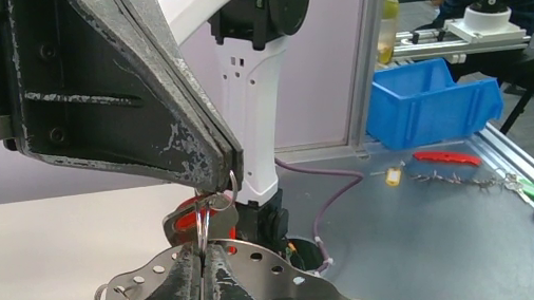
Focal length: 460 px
Is a finger opening of 0.2 m wide enough for the blue bin @ column 427, row 111? Answer yes or no.
Answer: No
In this wrist photo, which way must the blue bin @ column 427, row 111 be shifted sideways to sit at the horizontal centre?
Answer: Left
